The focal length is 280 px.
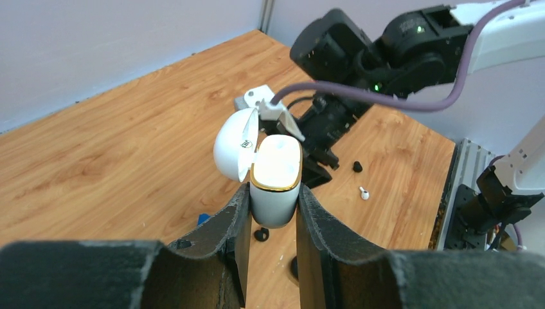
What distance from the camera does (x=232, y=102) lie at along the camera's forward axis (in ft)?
2.156

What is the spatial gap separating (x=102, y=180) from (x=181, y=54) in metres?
0.410

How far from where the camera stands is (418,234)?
536mm

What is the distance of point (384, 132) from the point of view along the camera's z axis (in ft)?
2.366

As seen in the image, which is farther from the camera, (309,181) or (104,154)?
(104,154)

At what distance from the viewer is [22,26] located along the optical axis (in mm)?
423

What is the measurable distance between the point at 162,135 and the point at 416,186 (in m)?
0.554

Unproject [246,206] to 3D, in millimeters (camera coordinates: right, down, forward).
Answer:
(-13, 20, 116)

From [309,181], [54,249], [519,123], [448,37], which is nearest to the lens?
[54,249]

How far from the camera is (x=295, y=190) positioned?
0.117 metres

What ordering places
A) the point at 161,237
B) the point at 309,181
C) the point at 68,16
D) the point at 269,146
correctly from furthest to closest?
the point at 68,16
the point at 161,237
the point at 309,181
the point at 269,146

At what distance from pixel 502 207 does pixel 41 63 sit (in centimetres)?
84.1

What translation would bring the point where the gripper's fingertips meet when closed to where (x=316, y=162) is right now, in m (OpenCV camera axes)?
(0.051, -0.010, 0.203)

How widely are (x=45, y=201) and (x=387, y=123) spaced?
0.747 m

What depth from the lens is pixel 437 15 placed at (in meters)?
0.276

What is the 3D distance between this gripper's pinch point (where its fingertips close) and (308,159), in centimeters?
19.1

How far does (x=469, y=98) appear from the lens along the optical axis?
735 millimetres

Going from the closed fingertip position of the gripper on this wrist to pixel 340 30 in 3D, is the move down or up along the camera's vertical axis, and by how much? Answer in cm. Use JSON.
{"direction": "up", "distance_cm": 14.1}

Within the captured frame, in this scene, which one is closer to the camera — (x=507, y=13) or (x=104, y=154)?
(x=507, y=13)

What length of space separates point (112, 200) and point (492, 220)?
2.234 ft

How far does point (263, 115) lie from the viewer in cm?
28.8

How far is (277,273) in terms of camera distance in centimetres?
42.5

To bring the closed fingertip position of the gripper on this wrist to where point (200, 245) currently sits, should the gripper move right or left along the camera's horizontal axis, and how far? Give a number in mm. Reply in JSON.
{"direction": "left", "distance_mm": 19}

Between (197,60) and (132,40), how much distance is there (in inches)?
6.91

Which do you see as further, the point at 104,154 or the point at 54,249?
the point at 104,154

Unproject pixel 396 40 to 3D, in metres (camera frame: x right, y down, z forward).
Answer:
(0.118, -0.116, 0.275)

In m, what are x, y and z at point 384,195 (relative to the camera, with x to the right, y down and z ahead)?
(0.224, 0.080, 0.580)
